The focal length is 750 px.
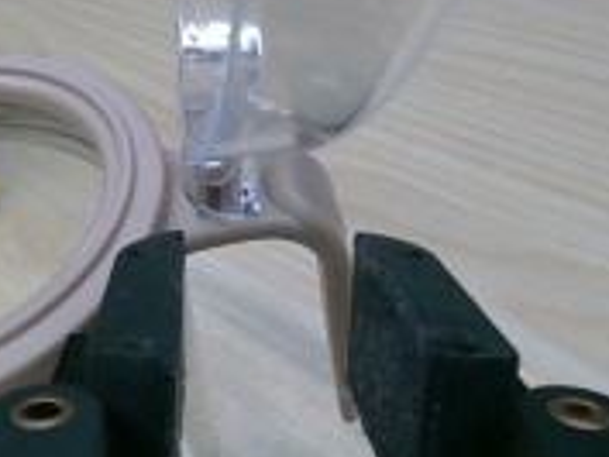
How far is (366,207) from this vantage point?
239 millimetres

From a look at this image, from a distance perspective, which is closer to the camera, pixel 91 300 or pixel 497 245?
pixel 91 300

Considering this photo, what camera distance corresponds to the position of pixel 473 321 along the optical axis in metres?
0.08

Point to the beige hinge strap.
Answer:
[335, 283]

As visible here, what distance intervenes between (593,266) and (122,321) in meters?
0.18

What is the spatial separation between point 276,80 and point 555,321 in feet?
0.48

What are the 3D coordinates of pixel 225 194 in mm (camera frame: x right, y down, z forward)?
(-10, -4, 91)

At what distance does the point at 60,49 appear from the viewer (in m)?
0.31

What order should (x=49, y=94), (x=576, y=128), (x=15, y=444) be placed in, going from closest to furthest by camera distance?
1. (x=15, y=444)
2. (x=49, y=94)
3. (x=576, y=128)

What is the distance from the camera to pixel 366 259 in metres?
0.10

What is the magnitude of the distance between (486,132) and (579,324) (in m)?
0.08

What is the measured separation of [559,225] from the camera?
23.4cm

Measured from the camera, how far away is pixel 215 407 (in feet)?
0.62

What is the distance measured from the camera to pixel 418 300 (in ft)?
0.28

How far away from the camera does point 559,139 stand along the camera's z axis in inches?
10.31

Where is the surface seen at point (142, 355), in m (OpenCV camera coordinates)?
(-0.015, 0.012, 0.068)

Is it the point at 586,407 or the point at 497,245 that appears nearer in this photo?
the point at 586,407

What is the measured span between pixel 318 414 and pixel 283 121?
116 mm
